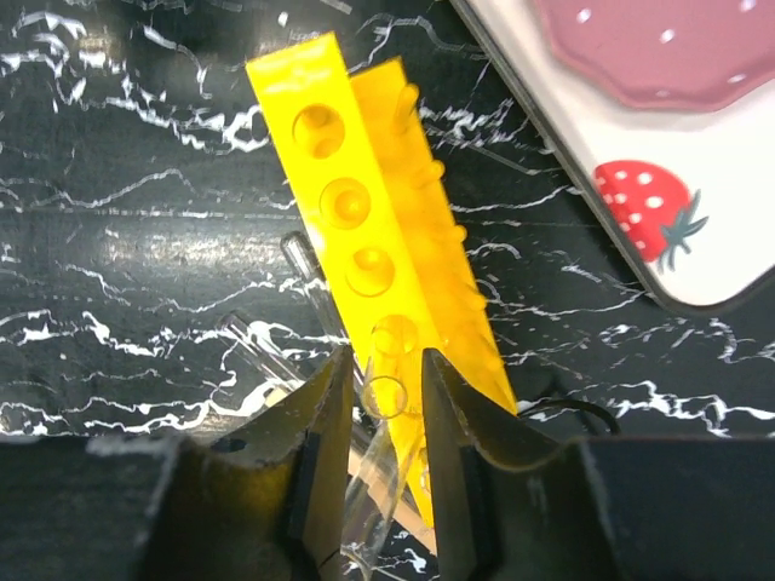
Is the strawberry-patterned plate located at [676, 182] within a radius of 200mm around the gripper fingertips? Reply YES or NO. NO
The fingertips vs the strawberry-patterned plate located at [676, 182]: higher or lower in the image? lower
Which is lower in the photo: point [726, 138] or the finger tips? the finger tips
